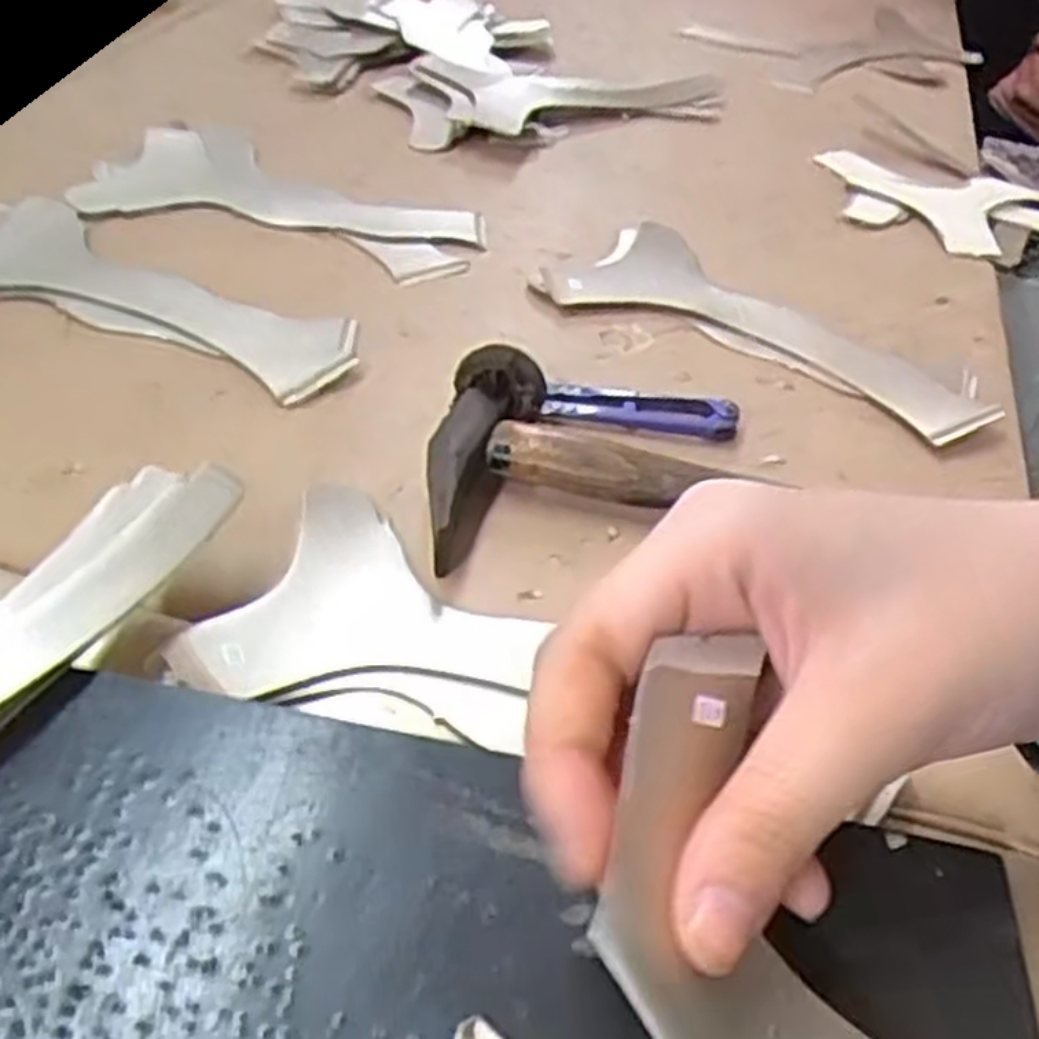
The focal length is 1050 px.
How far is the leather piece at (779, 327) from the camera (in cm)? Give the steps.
Edge pixels: (570, 261), (999, 420)
Actual span ≈ 20.0 cm
Span in pixels = √((999 - 570)² + (420 - 261)²) = 458 px
Distance from the camera = focal length · actual span / span in pixels = 1050 · 20.0 / 458 = 45.9 cm
